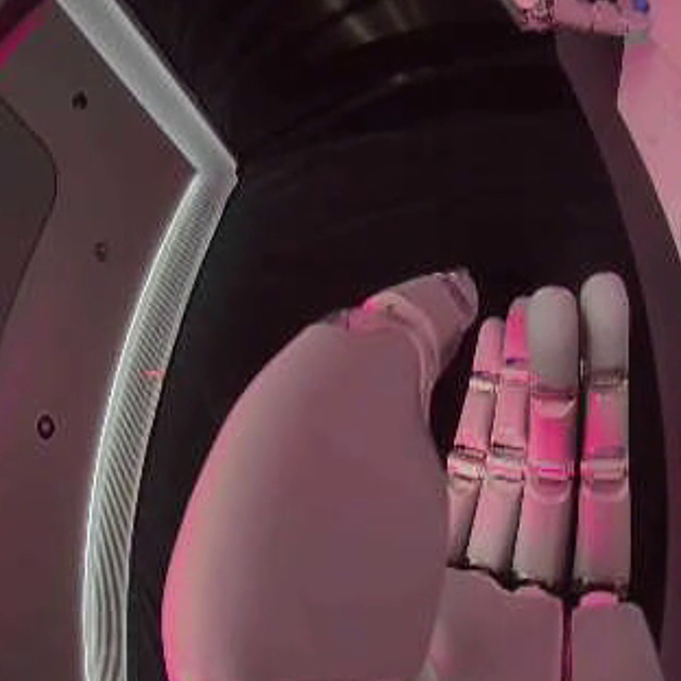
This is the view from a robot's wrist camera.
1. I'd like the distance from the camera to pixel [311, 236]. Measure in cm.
105 cm
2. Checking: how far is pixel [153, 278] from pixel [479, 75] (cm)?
166 cm
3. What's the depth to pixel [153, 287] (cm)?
143 cm
